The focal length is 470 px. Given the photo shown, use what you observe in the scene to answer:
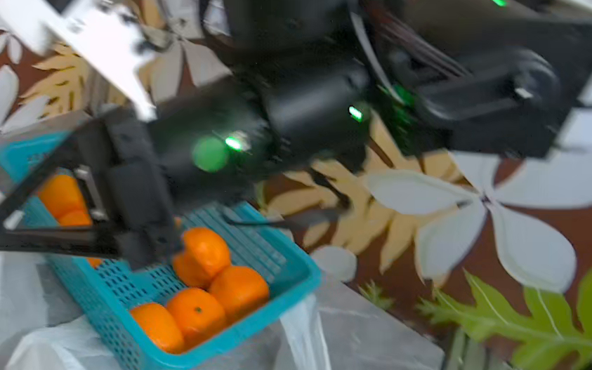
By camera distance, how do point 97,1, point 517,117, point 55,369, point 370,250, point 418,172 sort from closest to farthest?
point 97,1 < point 517,117 < point 55,369 < point 418,172 < point 370,250

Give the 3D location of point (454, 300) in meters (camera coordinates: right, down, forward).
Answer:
(0.210, 0.159, 0.779)

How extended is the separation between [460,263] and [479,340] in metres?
0.114

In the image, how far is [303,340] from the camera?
51.6 cm

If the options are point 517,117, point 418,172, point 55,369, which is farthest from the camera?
point 418,172

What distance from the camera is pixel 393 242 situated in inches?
30.83

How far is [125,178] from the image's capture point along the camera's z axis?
7.35 inches

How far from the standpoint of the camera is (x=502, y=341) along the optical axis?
2.536 feet

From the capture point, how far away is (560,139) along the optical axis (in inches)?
9.80

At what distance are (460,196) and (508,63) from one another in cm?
52.6

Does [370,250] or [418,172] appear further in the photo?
[370,250]

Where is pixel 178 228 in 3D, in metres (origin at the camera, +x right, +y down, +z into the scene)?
(-0.051, 0.018, 0.201)

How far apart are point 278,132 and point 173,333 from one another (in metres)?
0.302

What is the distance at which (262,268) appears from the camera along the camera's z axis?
1.946 feet

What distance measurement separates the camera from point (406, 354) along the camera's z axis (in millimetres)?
702

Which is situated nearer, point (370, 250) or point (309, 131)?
point (309, 131)

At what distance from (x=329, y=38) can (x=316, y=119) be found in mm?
32

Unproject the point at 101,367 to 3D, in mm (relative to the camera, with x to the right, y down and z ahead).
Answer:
(-196, 177, 444)

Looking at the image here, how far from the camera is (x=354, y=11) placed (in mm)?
215

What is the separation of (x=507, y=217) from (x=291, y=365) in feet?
1.156

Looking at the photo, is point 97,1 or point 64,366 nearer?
point 97,1

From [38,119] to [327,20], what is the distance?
2.459 ft

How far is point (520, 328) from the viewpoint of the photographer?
75.7 cm
